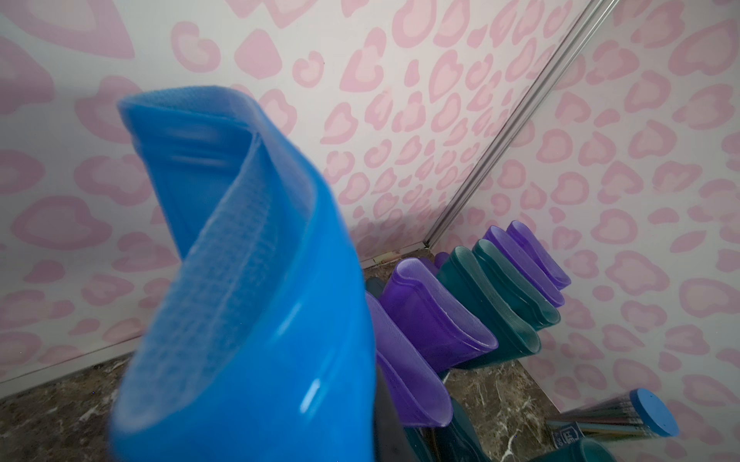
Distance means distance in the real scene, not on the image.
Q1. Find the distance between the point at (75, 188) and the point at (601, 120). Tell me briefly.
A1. About 0.846m apart.

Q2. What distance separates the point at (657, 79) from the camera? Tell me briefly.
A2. 0.466m, roughly.

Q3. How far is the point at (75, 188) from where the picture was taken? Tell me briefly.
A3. 0.260m from the camera.

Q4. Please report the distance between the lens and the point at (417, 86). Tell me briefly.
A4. Maybe 0.417m.

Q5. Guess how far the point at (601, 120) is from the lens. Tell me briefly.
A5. That's 0.531m.

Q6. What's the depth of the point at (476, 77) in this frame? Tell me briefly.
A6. Approximately 0.474m.

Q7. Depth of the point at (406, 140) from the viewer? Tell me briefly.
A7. Looks like 0.490m.

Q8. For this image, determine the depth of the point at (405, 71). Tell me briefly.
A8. Looks like 0.385m.

